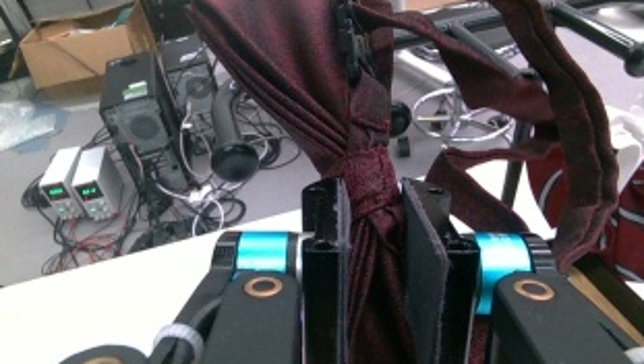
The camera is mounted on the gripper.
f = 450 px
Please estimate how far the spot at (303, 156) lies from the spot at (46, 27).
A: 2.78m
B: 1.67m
B
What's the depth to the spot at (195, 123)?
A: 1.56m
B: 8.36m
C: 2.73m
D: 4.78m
A
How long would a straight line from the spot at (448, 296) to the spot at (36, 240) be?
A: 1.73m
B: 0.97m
A
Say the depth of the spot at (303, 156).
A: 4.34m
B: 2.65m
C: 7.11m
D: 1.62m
D
